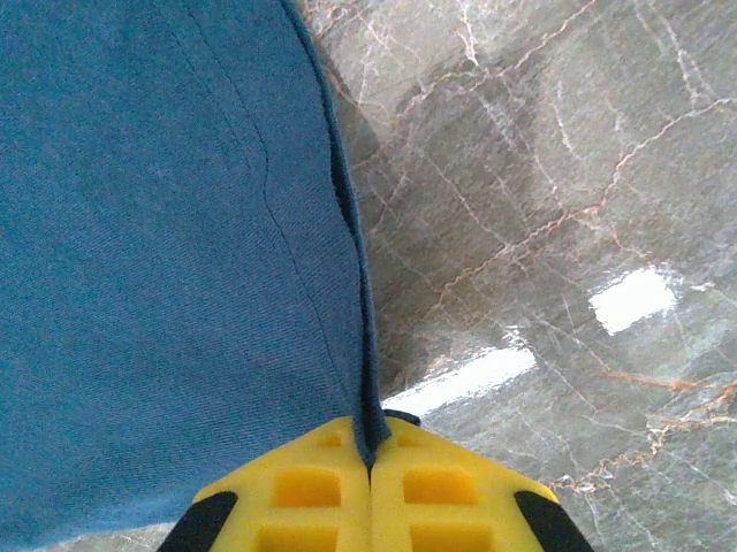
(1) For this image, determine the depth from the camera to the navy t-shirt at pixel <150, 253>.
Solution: 12.3 cm
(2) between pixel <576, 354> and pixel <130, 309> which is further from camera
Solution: Pixel <130, 309>
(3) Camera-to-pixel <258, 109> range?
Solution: 10.4 cm
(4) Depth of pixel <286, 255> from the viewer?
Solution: 11.4 cm
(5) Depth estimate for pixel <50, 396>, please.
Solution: 14.8 cm
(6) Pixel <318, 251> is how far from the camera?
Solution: 11.1 cm
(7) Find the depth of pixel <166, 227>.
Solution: 11.9 cm
